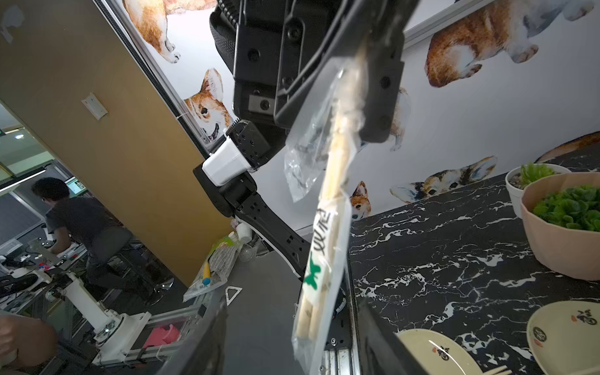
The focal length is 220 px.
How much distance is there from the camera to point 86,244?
76.19 inches

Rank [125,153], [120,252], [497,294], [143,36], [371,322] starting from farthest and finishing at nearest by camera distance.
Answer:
[120,252], [125,153], [143,36], [497,294], [371,322]

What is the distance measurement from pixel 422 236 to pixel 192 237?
3.314 feet

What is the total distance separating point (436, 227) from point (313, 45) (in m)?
0.61

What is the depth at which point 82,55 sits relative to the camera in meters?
0.70

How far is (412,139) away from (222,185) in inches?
21.09

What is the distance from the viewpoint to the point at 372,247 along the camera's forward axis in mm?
617

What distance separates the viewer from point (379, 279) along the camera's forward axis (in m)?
0.53

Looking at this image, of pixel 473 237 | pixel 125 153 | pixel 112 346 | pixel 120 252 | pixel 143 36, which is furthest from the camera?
pixel 120 252

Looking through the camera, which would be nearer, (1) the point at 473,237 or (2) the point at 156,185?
(1) the point at 473,237

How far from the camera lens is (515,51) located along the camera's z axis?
20.22 inches

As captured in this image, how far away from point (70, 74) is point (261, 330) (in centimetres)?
102.0

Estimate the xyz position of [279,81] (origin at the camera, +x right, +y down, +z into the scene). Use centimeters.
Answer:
(-1.1, -5.0, 11.1)

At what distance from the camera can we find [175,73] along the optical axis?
0.59m

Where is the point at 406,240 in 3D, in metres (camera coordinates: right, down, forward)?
(0.281, 0.132, 0.584)

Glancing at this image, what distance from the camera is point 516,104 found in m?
0.57

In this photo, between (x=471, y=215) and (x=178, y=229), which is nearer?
(x=471, y=215)

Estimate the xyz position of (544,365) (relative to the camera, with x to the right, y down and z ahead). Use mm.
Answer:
(339, 230, 311)

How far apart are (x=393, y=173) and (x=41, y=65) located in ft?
4.08

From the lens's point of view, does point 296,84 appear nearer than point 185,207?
Yes

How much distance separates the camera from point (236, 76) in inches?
4.88

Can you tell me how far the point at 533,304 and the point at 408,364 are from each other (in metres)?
0.49

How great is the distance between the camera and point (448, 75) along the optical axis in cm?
54.6
